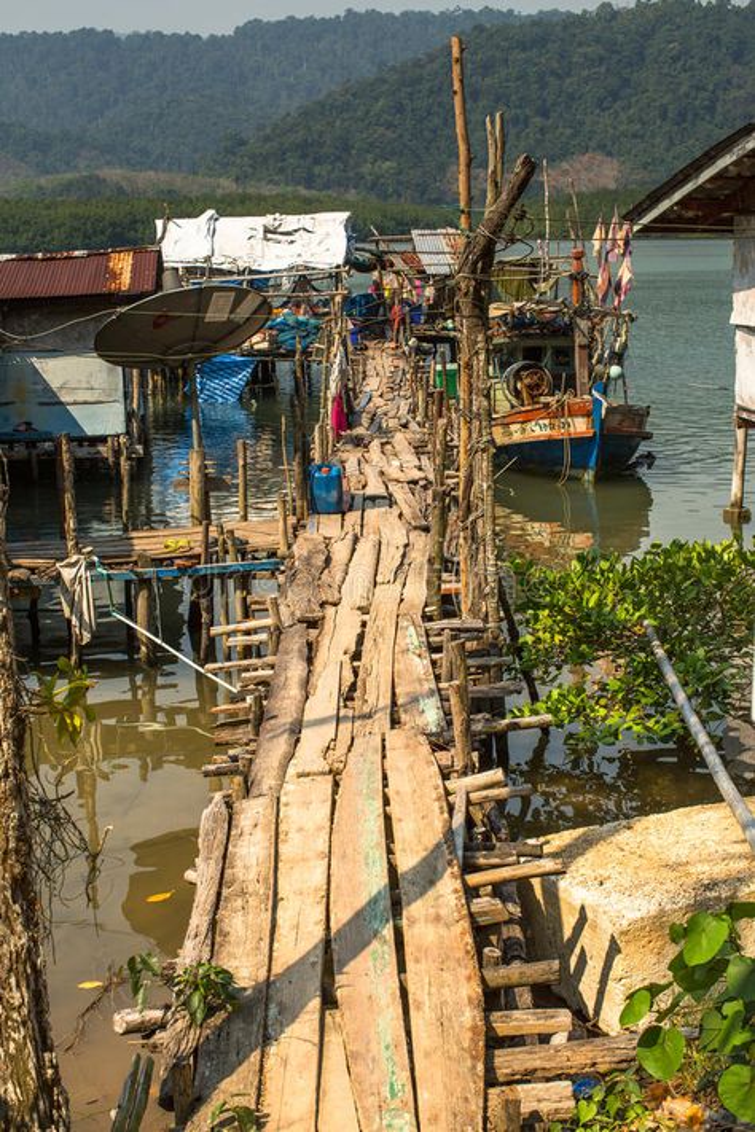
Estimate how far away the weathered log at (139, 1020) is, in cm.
614.5
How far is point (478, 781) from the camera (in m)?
8.141
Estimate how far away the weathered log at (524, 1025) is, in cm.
609.4
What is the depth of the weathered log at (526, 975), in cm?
641.8
